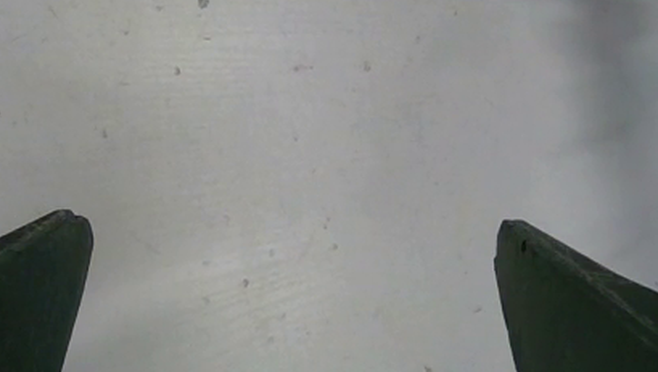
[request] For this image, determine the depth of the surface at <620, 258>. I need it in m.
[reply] Around 0.498 meters.
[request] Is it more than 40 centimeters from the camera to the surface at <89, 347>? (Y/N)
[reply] N.
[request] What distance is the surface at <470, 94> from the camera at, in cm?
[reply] Around 39.2 centimeters.
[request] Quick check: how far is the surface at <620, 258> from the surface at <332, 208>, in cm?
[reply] Around 27.6 centimeters.
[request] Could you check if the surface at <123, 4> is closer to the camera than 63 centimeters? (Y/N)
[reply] Y.
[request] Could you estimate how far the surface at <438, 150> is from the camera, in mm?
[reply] Around 370 millimeters.
